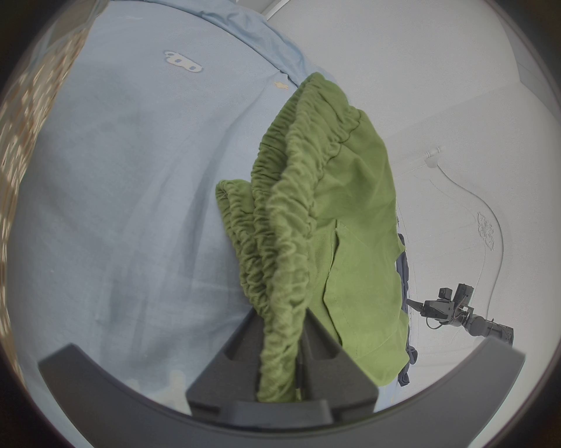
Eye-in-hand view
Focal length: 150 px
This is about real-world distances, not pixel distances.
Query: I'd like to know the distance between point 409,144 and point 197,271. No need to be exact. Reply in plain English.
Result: Measured in 3D, the distance from point 409,144 to point 197,271 is 1694 mm.
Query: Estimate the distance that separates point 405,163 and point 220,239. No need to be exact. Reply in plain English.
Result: In the real scene, point 405,163 and point 220,239 are separated by 1479 mm, point to point.
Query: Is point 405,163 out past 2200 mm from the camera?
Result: no
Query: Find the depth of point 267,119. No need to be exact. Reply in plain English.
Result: In this image, the depth of point 267,119 is roughly 150 mm.
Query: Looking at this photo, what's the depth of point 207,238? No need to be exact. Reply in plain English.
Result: From where the picture was taken, point 207,238 is about 74 mm away.
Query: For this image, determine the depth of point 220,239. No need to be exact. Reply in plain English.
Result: Point 220,239 appears at a camera distance of 79 mm.
